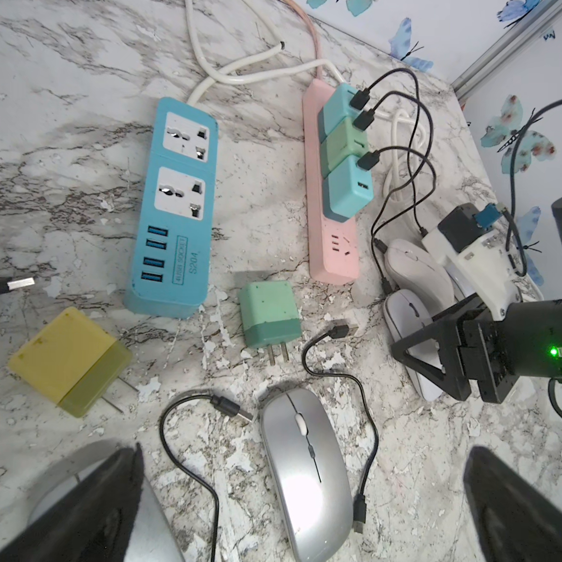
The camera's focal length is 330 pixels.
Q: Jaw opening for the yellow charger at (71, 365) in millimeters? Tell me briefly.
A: About 45 millimeters, judging by the image.
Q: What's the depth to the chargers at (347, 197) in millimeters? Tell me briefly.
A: I'd estimate 294 millimeters.
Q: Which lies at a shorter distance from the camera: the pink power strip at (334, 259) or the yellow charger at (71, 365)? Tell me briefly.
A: The yellow charger is nearer the lens.
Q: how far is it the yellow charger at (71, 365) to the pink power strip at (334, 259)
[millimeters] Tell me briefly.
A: Somewhere around 214 millimeters.
